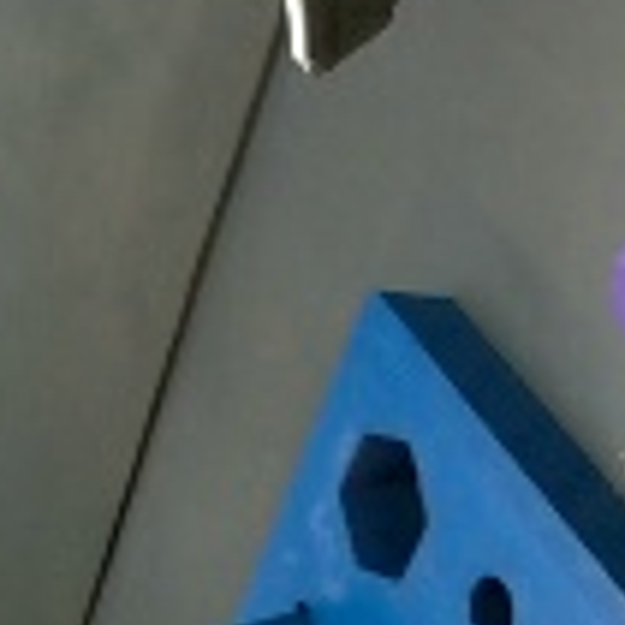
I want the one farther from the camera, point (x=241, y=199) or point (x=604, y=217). Point (x=241, y=199).
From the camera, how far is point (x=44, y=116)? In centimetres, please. ~47.3 centimetres.
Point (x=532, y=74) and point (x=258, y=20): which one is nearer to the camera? Point (x=532, y=74).
